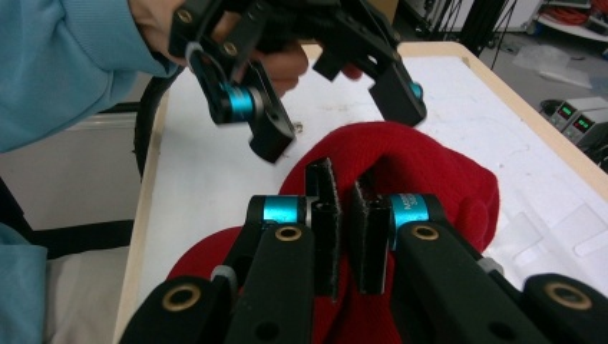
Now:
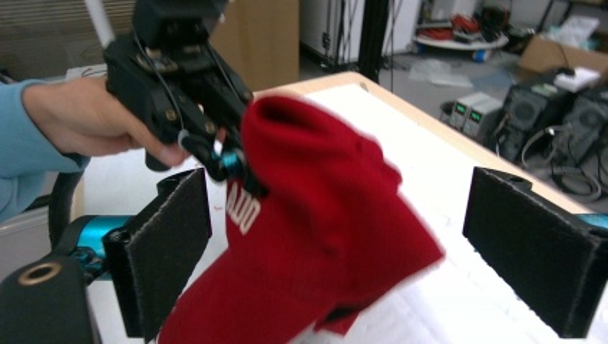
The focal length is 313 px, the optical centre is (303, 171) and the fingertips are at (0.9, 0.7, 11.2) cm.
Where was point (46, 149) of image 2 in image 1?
[140, 47]
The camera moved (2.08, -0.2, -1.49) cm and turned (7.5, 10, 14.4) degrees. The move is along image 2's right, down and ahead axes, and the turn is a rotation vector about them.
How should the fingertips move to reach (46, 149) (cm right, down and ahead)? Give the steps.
In image 1: (140, 47)
Lens distortion: small, but there's too little parallax to triangulate reliably
Estimated depth ≈ 22.7 cm
Right of the camera ≈ -18.9 cm
Down from the camera ≈ -1.6 cm
Offset = (right, down, depth) - fingertips = (-18.9, -1.6, 22.7) - (0.9, 0.7, 11.2) = (-19.8, -2.3, 11.5) cm
If I closed now, would that point be between the fingertips? no
